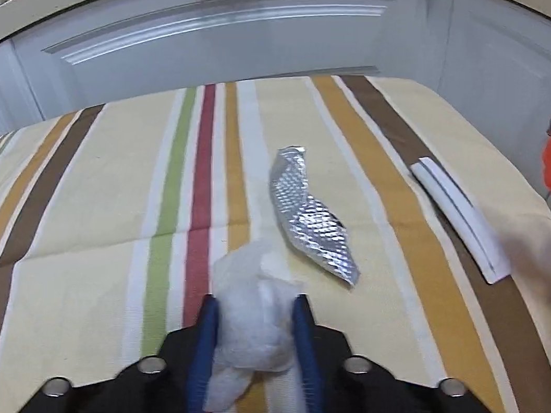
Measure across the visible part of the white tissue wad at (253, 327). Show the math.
Real size ~ 5.8 cm
Opposite edges: (250, 384), (259, 239)
Size in pixels = sqrt((259 - 250)**2 + (384 - 239)**2) = 145 px
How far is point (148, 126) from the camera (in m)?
0.262
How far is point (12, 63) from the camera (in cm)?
38.2
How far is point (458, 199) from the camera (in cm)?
16.1
